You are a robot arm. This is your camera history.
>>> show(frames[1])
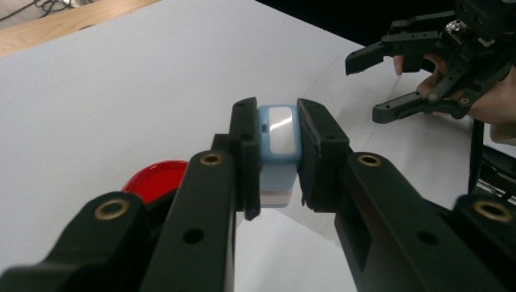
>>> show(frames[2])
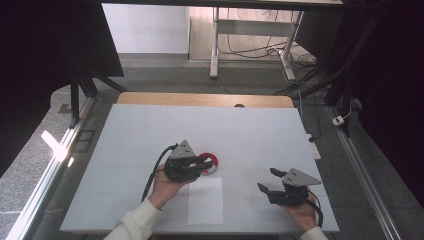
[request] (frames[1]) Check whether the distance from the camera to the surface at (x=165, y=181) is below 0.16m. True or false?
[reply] false
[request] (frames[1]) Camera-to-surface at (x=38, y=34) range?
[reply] It's 0.358m away.
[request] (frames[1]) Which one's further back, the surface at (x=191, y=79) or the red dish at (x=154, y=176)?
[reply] Probably the surface at (x=191, y=79).
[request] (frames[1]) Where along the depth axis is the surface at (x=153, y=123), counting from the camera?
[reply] The camera is 0.265m from the surface at (x=153, y=123).
